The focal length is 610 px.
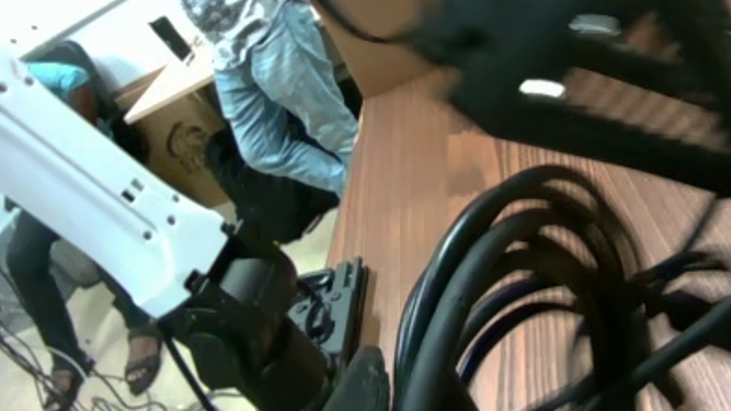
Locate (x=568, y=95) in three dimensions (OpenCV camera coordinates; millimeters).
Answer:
(50, -27, 145)

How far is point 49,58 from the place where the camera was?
8.340ft

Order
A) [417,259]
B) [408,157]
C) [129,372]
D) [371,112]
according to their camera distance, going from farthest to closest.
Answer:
1. [129,372]
2. [371,112]
3. [408,157]
4. [417,259]

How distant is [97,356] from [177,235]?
2.516 meters

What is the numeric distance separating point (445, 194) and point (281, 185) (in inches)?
62.59

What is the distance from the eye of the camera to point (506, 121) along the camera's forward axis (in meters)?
0.151

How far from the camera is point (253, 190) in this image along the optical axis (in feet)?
7.228

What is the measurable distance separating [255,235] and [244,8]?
1.300 m

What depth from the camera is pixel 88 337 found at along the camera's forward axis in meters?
2.768

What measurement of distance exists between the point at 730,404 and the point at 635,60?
276 millimetres

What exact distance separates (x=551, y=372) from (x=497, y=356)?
4.5 cm

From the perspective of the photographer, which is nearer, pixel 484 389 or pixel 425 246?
pixel 484 389

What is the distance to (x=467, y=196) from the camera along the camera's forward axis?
59.8 cm

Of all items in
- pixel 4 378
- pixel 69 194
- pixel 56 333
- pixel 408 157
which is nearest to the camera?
pixel 69 194

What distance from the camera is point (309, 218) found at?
7.438 ft

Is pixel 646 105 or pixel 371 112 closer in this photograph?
pixel 646 105

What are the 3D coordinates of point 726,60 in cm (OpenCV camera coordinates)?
(8.4, -3.4, 13.3)

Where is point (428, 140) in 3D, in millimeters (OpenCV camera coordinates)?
(77, -79, 723)

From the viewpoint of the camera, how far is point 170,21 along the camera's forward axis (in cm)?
231.7

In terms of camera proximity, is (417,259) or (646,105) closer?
(646,105)

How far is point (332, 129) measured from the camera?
1.813m

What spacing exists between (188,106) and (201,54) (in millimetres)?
208

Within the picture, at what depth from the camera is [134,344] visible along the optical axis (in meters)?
2.426
